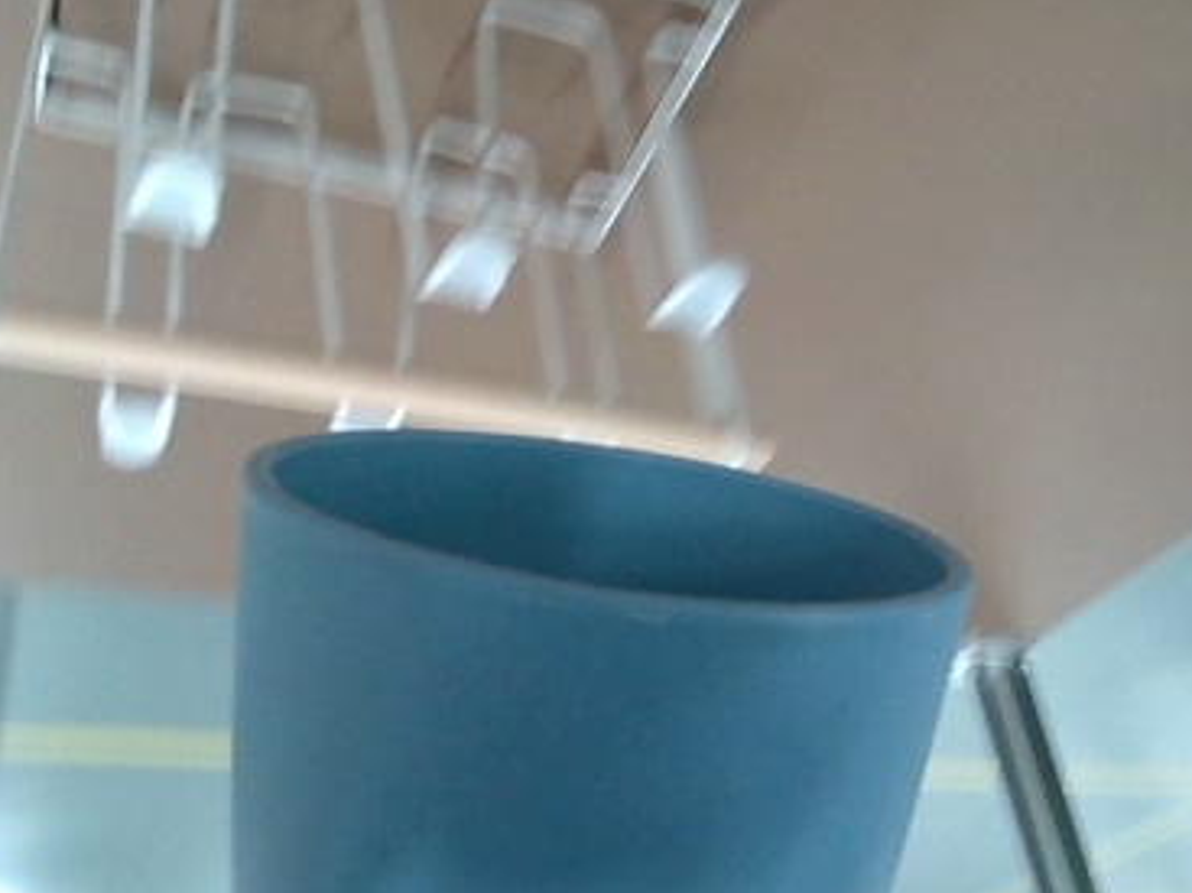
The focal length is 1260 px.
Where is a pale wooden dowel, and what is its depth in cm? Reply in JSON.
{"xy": [345, 375], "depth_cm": 35.4}
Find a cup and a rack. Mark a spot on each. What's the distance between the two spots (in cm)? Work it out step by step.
Cup: pixel (560, 845), depth ≈ 10.5 cm
Rack: pixel (378, 196), depth ≈ 51.8 cm
Difference in the image plane ≈ 18.2 cm
Depth difference = 51.8 − 10.5 = 41.3 cm
Distance = √(difference in the image plane² + depth difference²) = √(18.2² + 41.3²) = 45.1 cm
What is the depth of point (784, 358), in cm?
65.8
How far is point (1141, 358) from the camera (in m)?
0.705
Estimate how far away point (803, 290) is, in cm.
61.4
